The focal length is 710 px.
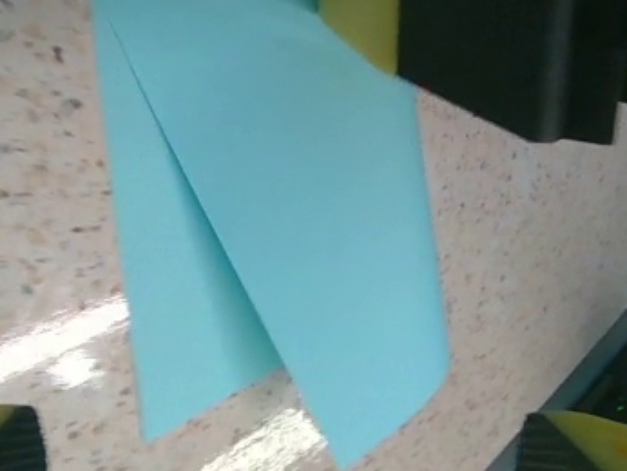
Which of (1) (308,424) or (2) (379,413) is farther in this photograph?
(2) (379,413)

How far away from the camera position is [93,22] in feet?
0.507

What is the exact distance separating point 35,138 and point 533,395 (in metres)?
0.321

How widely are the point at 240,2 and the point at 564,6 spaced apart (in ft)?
0.283

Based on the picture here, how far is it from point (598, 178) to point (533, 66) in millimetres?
296

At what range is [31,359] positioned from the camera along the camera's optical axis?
0.526ft

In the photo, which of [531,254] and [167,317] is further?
[531,254]

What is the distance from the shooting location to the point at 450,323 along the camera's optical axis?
12.17 inches

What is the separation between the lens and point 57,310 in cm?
16.3

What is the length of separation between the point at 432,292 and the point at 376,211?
5.6cm

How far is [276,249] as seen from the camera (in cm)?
21.6

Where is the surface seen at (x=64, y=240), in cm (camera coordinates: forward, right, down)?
(16.1, -5.8, 0.1)

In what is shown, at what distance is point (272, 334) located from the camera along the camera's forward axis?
0.222m

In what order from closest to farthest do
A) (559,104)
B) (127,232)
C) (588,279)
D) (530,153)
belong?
(559,104) < (127,232) < (530,153) < (588,279)

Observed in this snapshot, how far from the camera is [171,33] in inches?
6.73

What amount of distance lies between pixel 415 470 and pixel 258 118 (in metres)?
0.182

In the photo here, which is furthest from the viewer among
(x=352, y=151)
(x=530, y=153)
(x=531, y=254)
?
(x=531, y=254)

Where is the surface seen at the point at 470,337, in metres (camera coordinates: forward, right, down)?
(0.325, 0.070, 0.045)

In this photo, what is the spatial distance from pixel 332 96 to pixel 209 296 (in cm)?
7.3

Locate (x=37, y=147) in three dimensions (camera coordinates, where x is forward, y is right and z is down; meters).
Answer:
(0.151, -0.061, -0.019)

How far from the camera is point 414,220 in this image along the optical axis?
269 millimetres

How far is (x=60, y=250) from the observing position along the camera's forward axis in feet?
0.526

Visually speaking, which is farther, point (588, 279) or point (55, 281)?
point (588, 279)
